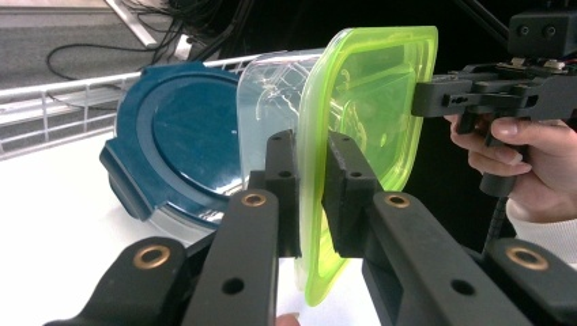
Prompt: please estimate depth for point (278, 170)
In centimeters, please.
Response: 8.7cm

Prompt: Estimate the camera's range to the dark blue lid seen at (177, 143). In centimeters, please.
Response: 18.7cm

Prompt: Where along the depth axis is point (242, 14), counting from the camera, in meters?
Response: 1.379m

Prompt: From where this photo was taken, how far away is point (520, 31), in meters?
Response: 0.221m

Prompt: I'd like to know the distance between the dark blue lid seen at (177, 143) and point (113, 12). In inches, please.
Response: 73.5in

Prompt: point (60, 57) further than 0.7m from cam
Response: yes

